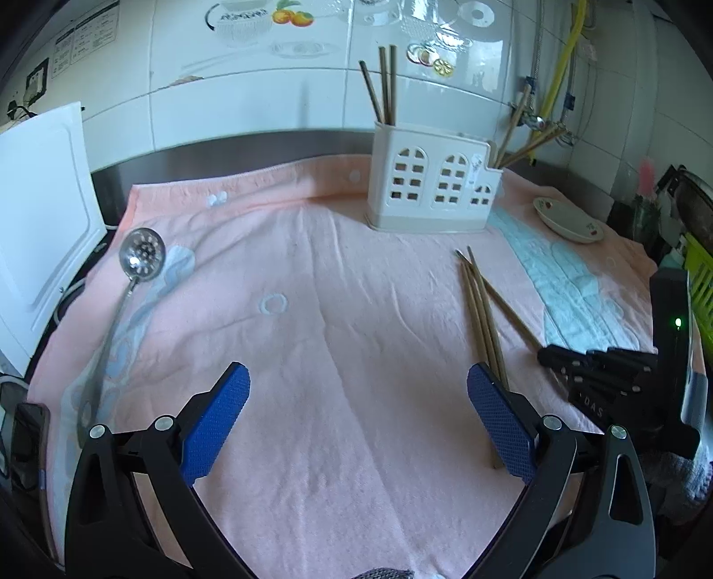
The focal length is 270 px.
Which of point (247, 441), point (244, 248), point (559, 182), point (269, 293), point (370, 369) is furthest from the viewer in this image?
point (559, 182)

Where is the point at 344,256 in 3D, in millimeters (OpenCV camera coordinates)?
(-17, -35, 309)

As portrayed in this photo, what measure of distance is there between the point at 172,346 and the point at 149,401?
0.055 metres

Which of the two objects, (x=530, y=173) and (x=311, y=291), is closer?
(x=311, y=291)

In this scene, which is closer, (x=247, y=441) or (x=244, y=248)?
(x=247, y=441)

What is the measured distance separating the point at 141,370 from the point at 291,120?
1.326 feet

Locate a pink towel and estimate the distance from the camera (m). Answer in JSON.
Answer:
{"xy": [312, 333], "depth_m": 0.223}

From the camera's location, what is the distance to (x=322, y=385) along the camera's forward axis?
0.187 meters

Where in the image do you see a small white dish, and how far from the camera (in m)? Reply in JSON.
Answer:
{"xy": [568, 220], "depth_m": 0.490}

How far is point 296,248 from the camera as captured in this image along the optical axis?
314 mm

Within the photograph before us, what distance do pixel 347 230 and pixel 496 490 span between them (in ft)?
1.077

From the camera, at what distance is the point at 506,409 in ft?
0.250

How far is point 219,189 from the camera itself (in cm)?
37.8

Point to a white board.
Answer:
(40, 222)

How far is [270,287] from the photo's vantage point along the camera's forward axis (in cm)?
26.0

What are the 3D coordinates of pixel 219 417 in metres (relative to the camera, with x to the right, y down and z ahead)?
(-0.049, 0.045, 0.079)

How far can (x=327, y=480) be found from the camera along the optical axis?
135 mm

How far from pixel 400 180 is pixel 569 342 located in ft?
0.924

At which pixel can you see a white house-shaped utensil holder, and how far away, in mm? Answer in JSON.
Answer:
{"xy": [430, 189], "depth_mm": 335}

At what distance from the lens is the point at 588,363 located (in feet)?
0.512

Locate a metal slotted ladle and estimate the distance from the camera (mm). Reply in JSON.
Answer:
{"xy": [134, 275], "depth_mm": 240}

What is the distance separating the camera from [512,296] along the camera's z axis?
0.284 m
